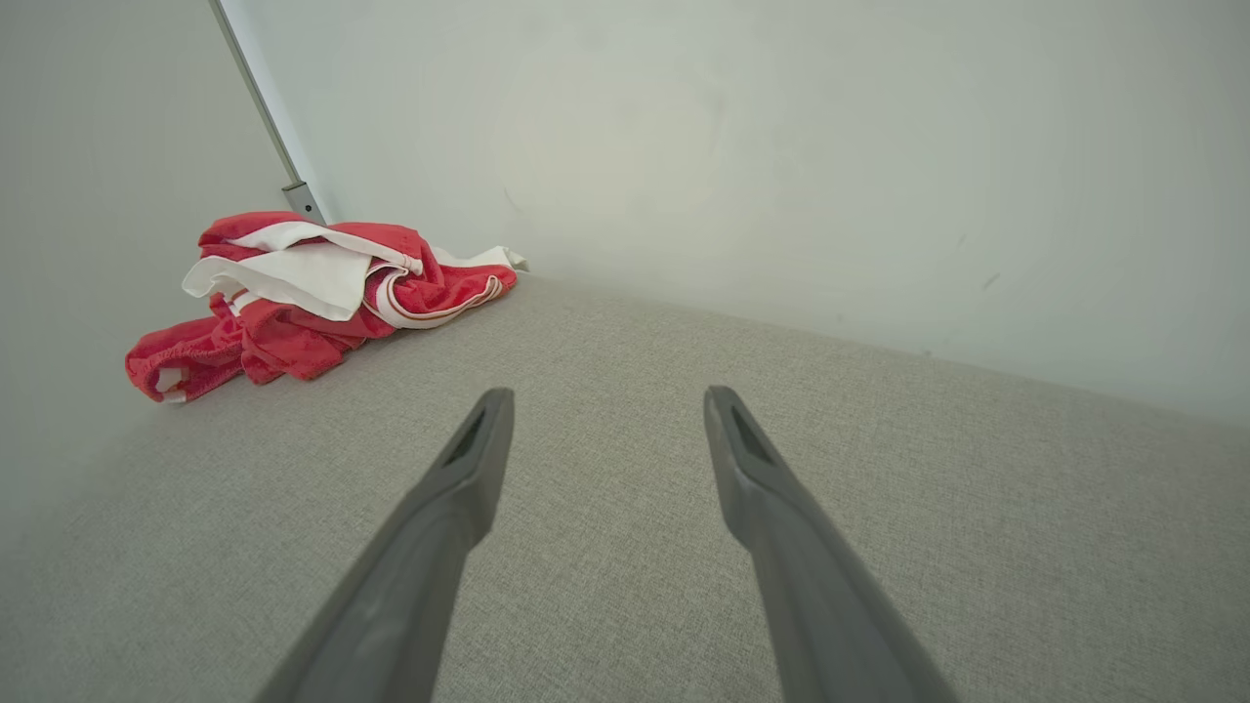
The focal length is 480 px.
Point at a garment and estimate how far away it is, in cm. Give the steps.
Location: (314, 286)
Endpoints: (309, 223), (334, 365)
Apparent size = sqrt((334 - 309)^2 + (365 - 223)^2) = 144 px
Physical size: about 11.3 cm
Depth = focal length * physical size / apparent size = 480 * 11.3 / 144 = 37.7 cm
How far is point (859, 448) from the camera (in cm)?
25.9
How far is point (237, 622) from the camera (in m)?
0.225
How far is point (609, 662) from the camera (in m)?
0.186
